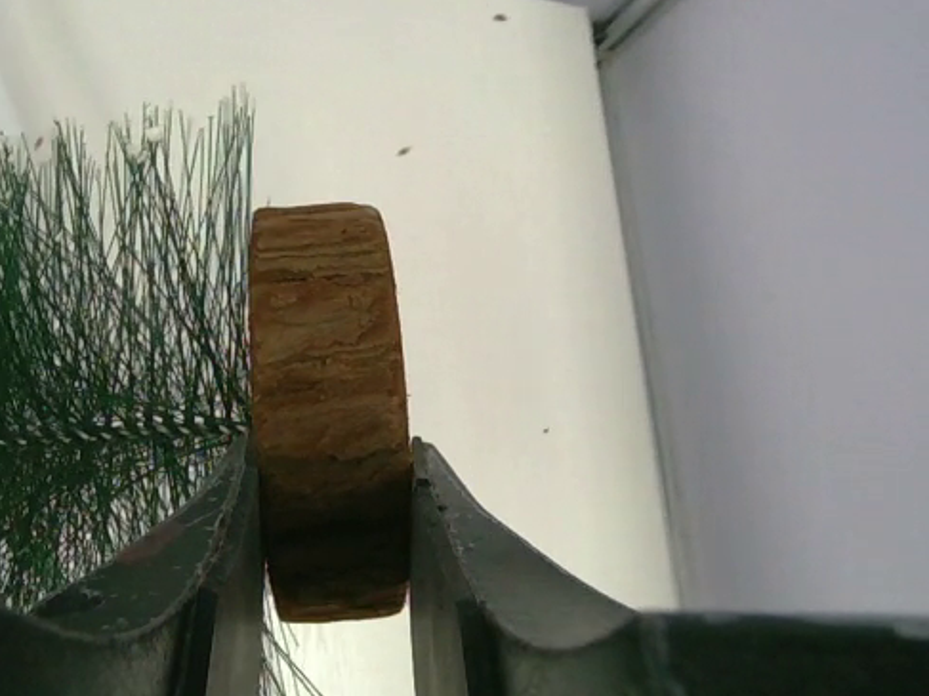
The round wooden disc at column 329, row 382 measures 2.5 cm across.
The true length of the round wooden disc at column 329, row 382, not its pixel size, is 7.7 cm.
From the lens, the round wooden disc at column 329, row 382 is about 12.3 cm away.
